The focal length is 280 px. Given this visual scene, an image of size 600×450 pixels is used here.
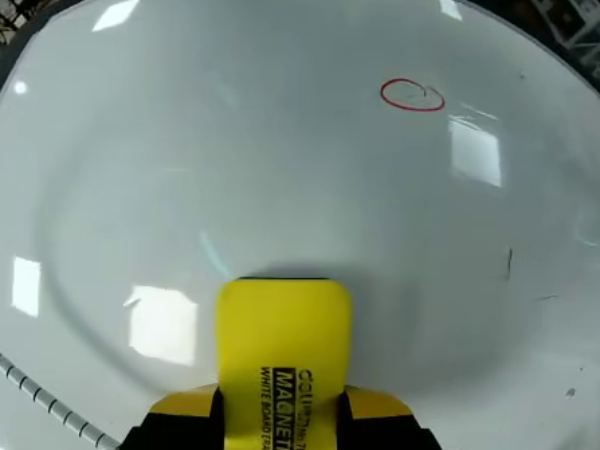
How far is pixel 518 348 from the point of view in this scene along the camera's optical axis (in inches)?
4.68

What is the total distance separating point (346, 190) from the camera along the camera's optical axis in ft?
0.43

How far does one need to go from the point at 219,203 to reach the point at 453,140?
0.424ft

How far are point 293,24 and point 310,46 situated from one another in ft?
0.08

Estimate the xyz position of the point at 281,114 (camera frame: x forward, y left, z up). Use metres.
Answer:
(0.137, 0.009, 0.056)

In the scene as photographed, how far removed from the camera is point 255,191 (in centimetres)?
12.9

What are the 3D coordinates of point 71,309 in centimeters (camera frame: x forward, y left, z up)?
(11.7, 12.9, -4.3)

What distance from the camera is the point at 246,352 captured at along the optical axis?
0.09m

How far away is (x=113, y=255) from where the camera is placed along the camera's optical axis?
0.12 metres

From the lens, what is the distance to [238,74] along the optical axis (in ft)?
0.46

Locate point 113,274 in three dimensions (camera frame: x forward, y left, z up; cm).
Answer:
(12.1, 9.6, -2.3)

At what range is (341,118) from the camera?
13.7cm

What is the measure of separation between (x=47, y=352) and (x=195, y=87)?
0.19 m

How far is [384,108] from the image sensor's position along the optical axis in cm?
13.9

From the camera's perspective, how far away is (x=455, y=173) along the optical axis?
5.29 inches

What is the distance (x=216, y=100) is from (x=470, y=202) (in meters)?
0.14

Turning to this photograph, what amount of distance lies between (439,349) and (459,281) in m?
0.04

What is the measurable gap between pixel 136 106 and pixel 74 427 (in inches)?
8.23

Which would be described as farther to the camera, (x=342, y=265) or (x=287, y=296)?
(x=342, y=265)

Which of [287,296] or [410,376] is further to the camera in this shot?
[410,376]
